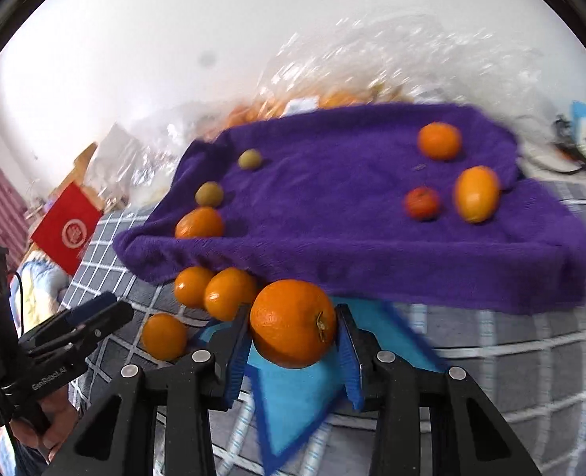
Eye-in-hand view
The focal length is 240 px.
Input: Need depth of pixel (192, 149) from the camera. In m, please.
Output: That's 0.271 meters.
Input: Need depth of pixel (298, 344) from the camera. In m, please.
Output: That's 0.090 meters.
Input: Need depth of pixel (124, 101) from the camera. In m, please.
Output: That's 0.493 meters.
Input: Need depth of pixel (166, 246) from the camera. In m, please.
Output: That's 0.170 meters.
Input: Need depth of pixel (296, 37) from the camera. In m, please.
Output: That's 0.271 meters.
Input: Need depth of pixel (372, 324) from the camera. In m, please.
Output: That's 0.124 meters.
